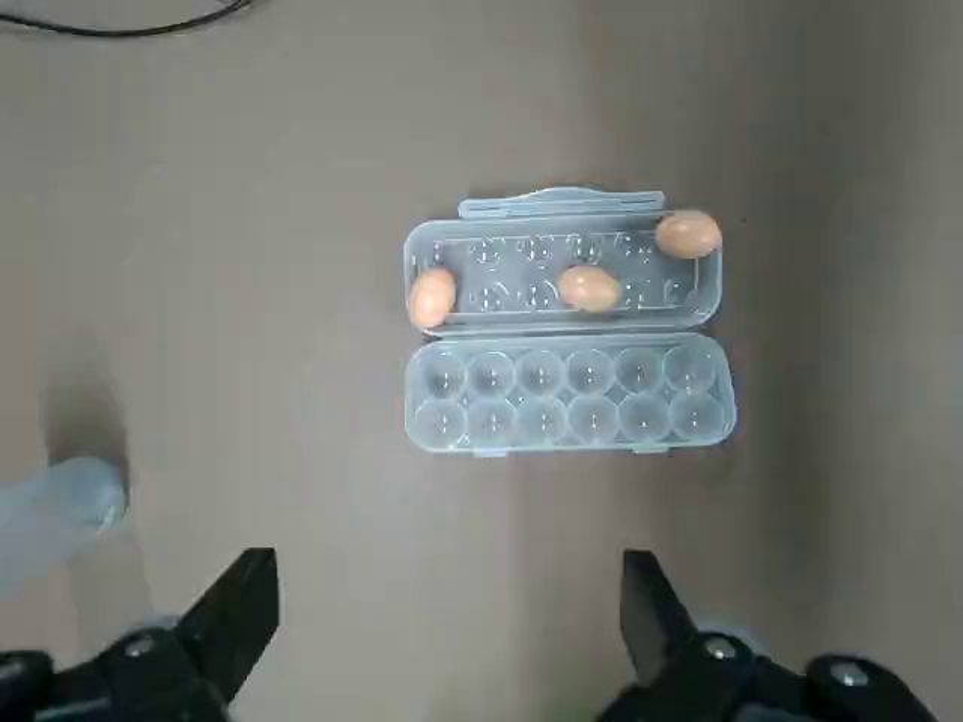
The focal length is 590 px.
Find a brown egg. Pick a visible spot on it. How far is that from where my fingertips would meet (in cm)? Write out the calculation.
Where the fingertips would meet: pixel (453, 558), depth: about 15.6 cm
Brown egg: pixel (686, 233), depth: about 52.5 cm
Forward = object depth - fingertip depth = 52.5 - 15.6 = 36.9 cm
Right of the fingertips: about 19.1 cm
Down from the fingertips: about -17.3 cm
Straight-line distance = sqrt(forward^2 + right^2 + down^2) = sqrt(36.9^2 + 19.1^2 + (-17.3)^2) = 45.0 cm
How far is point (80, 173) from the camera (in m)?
0.591
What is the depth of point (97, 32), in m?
0.569
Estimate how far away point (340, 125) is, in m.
0.570
